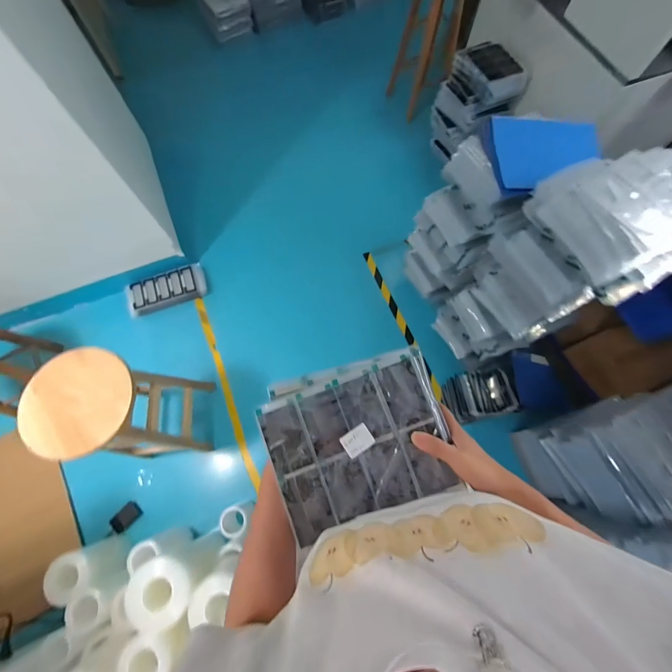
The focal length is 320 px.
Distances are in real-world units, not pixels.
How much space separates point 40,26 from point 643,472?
235.7 cm

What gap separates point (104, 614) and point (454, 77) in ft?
8.343

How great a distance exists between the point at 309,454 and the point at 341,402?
0.265 feet

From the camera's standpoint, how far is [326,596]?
241mm

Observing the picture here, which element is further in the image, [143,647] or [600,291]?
[143,647]

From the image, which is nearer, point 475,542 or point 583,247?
point 475,542

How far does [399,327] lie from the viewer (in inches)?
61.09

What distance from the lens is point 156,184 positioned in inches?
63.67

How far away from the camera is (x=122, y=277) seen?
61.01 inches

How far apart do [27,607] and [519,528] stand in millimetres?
2109

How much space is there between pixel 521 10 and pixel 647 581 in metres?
2.065

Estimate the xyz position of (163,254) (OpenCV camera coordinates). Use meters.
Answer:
(-0.844, -0.398, 1.552)

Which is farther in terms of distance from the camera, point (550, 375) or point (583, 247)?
point (550, 375)

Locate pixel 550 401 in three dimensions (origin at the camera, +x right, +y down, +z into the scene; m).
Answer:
(0.925, 0.284, 1.371)

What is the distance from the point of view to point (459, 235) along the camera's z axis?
3.631 ft

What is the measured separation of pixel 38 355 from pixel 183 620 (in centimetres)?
122.7

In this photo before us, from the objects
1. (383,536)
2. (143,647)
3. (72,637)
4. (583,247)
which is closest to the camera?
(383,536)

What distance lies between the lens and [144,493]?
4.444 feet

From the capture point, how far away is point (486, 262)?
3.962ft

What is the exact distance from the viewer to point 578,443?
0.972m

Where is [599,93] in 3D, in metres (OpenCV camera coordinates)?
(1.015, -0.934, 1.222)

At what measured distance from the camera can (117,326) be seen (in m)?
1.560

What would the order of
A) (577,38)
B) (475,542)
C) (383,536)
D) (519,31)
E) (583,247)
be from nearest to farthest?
(475,542) < (383,536) < (583,247) < (577,38) < (519,31)
